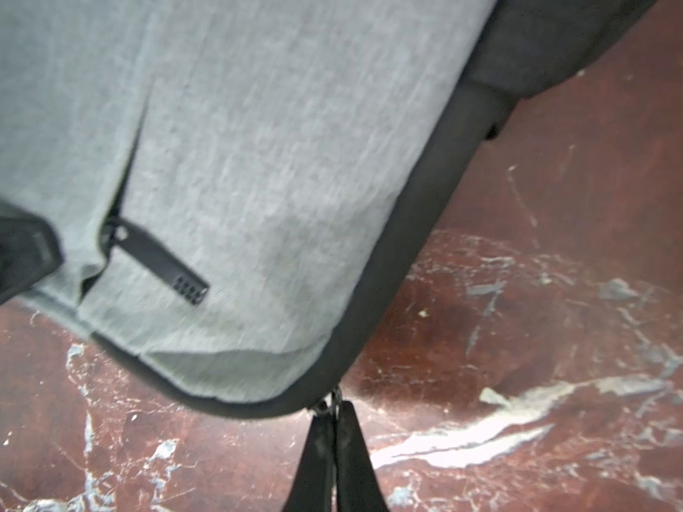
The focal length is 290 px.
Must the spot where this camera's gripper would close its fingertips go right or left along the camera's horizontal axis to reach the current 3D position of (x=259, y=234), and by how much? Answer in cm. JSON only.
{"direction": "left", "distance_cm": 2.1}

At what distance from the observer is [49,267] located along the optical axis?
0.274ft

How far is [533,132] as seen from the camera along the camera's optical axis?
98mm

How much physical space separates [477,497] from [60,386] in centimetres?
20.4

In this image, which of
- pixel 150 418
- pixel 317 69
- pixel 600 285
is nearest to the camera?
pixel 317 69

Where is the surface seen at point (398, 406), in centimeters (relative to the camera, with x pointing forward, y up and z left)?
(11.8, -5.7, -2.3)

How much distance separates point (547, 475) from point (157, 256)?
0.157 metres

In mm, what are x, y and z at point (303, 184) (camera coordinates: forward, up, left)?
(75, 18, 10)

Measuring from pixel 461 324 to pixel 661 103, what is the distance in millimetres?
89

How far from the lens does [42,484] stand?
0.511ft

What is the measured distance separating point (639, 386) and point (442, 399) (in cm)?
6.6

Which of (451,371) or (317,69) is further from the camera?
(451,371)

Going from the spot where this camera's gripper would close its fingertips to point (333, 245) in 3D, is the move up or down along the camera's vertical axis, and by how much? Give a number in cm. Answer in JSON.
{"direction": "up", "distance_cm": 5.2}

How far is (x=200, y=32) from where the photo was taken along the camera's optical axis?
0.235 ft

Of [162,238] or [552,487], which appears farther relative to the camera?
[552,487]

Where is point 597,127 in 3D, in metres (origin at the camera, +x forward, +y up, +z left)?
(0.096, 0.039, -0.083)

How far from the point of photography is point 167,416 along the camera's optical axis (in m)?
0.137

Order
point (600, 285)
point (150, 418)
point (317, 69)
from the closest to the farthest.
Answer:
point (317, 69), point (600, 285), point (150, 418)

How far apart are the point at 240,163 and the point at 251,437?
115 millimetres

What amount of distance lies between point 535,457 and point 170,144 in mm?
161

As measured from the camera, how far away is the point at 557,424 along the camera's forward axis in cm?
11.0

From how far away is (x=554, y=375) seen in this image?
10.8 cm

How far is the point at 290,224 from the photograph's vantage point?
77mm

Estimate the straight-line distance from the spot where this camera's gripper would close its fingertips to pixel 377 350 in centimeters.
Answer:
3.0

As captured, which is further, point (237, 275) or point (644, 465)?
point (644, 465)

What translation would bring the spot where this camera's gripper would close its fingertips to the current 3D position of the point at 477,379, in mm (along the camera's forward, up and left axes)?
(16, 6, -54)

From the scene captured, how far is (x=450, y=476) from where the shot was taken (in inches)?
4.68
